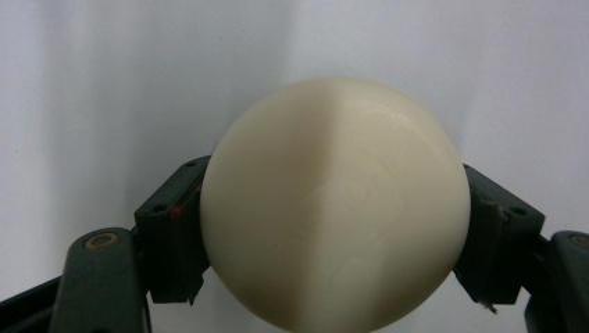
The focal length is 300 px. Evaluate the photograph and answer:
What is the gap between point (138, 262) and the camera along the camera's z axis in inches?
2.54

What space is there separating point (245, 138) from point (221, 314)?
0.088 meters

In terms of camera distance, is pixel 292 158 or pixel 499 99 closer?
pixel 292 158

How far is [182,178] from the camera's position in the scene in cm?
8.1

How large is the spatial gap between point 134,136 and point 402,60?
0.311 feet

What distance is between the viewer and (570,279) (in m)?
0.054

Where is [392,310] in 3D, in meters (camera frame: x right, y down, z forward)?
(0.022, 0.033, 0.069)

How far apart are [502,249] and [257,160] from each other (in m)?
0.059

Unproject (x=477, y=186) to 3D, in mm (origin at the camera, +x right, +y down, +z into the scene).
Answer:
(47, 5, 78)

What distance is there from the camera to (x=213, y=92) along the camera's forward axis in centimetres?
10.2

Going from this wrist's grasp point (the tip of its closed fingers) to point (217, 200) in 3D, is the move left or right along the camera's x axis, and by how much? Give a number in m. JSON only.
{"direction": "left", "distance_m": 0.028}

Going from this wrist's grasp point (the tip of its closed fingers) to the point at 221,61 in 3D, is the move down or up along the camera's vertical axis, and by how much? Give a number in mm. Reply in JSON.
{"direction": "up", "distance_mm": 42}

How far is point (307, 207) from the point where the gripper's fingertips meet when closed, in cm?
4.9

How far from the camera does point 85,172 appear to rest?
10.9cm

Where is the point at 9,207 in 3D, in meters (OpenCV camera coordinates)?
(-0.107, 0.015, 0.112)

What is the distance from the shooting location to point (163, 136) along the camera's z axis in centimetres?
10.5

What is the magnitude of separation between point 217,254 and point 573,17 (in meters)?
0.127

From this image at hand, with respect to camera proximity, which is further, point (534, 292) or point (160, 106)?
point (160, 106)

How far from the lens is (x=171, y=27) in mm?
97

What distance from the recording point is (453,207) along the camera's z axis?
2.71 inches

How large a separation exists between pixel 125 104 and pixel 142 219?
0.055 meters

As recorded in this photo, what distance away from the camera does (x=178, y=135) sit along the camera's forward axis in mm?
105

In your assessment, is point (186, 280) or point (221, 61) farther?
point (221, 61)

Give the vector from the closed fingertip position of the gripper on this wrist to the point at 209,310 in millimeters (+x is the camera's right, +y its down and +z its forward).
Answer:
(-44, 51, 8)

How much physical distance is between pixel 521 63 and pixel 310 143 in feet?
0.273
